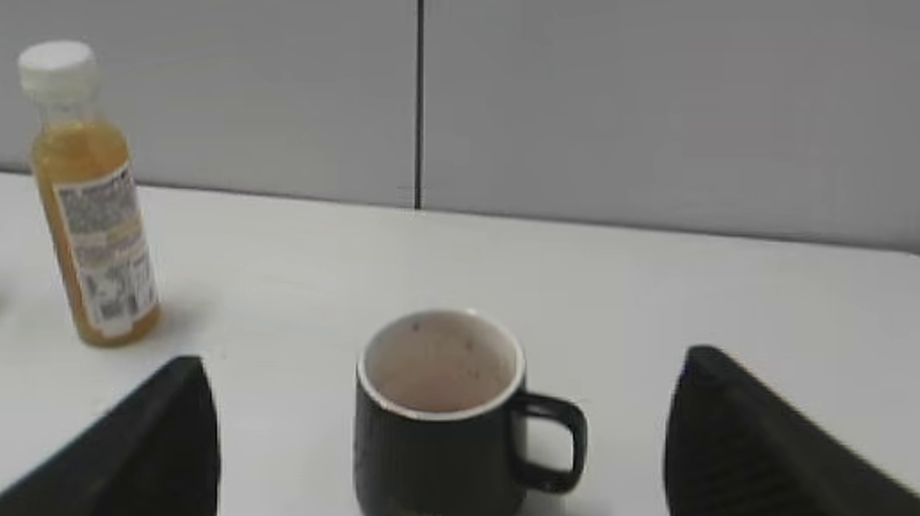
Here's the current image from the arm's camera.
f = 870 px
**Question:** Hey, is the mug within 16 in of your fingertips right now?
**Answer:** Yes.

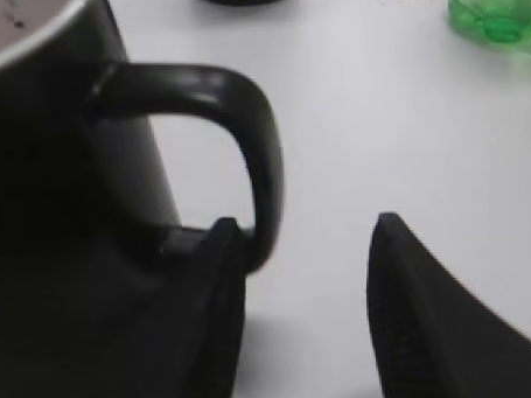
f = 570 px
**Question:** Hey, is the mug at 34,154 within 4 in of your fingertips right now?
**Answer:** Yes.

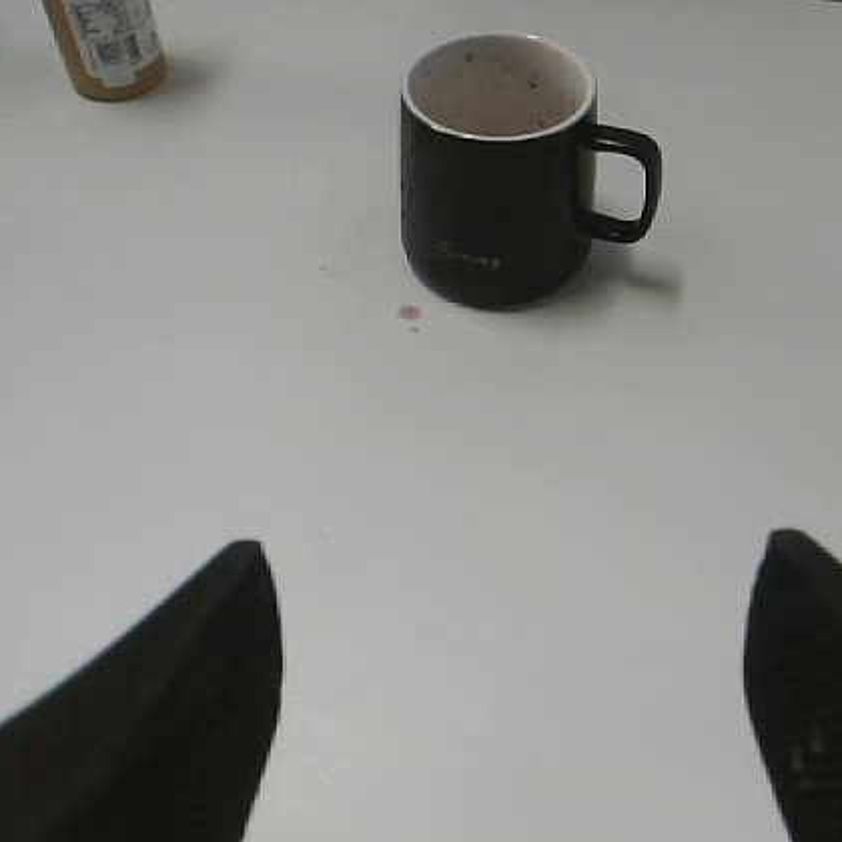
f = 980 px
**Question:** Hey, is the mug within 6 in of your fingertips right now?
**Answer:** No.

